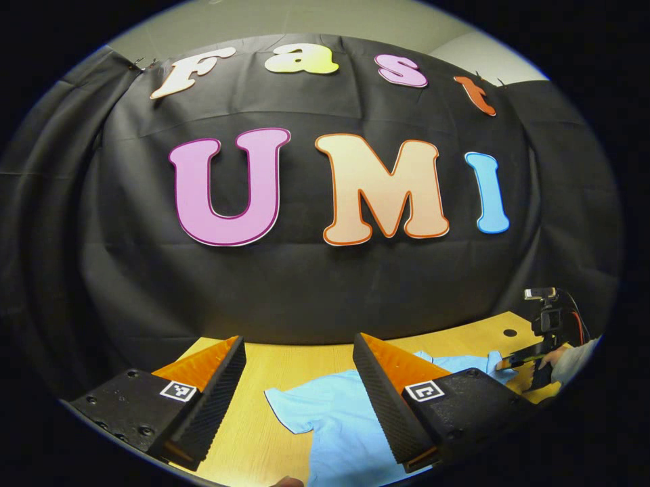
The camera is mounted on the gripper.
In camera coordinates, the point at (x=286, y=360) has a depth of 44.2 centimeters.
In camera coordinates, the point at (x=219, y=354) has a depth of 10.4 centimeters.
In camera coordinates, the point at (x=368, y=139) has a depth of 47.0 centimeters.
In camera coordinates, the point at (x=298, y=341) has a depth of 51.3 centimeters.
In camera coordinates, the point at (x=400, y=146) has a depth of 47.5 centimeters.
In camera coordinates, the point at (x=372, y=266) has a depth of 49.0 centimeters.
